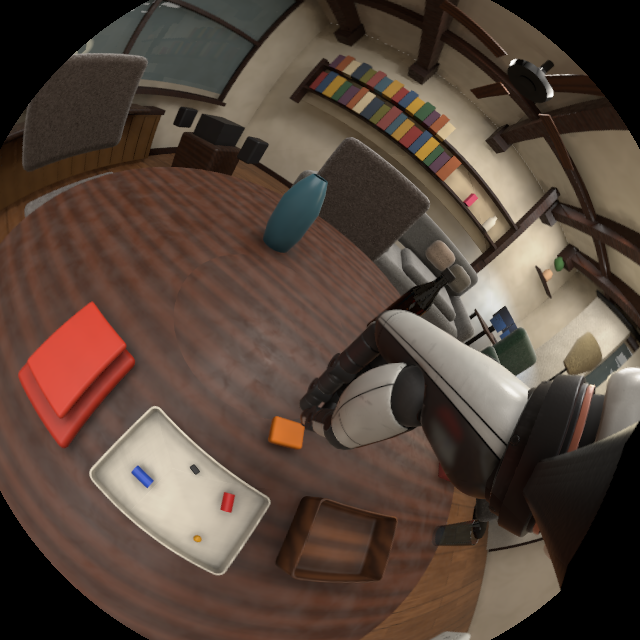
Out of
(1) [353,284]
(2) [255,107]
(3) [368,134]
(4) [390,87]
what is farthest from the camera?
(2) [255,107]

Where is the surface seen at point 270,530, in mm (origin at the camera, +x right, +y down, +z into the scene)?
(-63, 268, 181)

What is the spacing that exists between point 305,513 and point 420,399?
0.800ft

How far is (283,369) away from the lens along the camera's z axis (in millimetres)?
350

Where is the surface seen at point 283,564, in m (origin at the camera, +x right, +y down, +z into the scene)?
(-0.043, 0.289, 0.138)

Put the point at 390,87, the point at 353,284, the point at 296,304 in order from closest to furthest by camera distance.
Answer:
the point at 296,304 < the point at 353,284 < the point at 390,87

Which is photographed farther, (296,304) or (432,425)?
(296,304)

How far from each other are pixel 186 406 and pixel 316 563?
0.288 m

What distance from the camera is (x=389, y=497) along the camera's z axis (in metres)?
0.300

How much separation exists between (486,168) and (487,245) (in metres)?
1.258

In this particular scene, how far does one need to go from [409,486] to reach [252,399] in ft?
1.220

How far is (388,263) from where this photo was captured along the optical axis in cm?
180.8

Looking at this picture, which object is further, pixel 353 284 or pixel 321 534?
pixel 353 284

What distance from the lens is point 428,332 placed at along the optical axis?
10.8 centimetres

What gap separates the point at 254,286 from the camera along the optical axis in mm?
418

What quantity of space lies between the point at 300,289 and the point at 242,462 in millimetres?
376

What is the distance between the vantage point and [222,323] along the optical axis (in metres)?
0.329

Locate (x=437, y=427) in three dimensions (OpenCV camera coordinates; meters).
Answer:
(0.047, 0.043, 0.071)

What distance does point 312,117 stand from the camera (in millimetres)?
2412

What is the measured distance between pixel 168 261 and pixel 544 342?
471.3 cm

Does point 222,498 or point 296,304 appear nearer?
point 222,498

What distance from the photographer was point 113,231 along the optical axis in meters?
0.264

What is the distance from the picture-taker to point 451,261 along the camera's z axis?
2.105 meters
